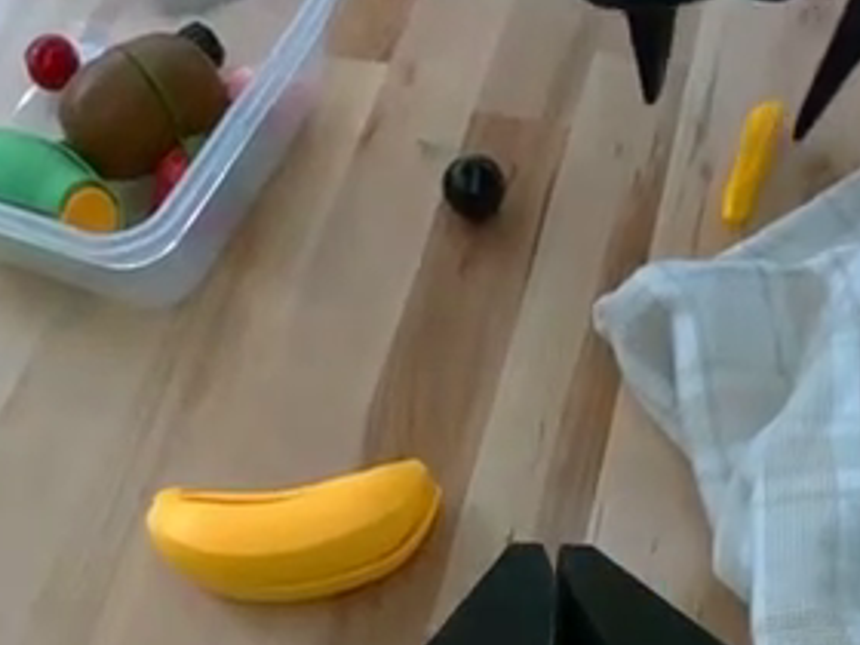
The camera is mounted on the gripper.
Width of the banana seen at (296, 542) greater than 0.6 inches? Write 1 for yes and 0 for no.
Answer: 1
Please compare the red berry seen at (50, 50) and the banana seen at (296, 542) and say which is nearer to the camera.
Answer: the banana
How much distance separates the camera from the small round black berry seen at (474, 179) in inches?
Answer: 15.6 inches
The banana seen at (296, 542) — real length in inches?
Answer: 3.5 inches
